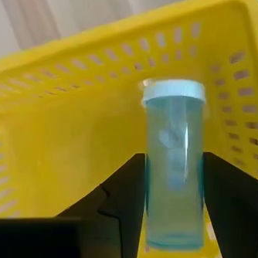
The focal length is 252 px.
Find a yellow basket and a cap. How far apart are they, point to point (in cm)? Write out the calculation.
Yellow basket: at (24, 148), depth: about 16.5 cm
Cap: at (174, 90), depth: about 9.9 cm
Difference in the image plane: about 9.8 cm
Depth difference = 16.5 - 9.9 = 6.6 cm
Straight-line distance = sqrt(difference in the image plane^2 + depth difference^2) = sqrt(9.8^2 + 6.6^2) = 11.8 cm
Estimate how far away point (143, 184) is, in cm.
9.1
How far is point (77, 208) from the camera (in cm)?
6.1
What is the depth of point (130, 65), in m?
0.139
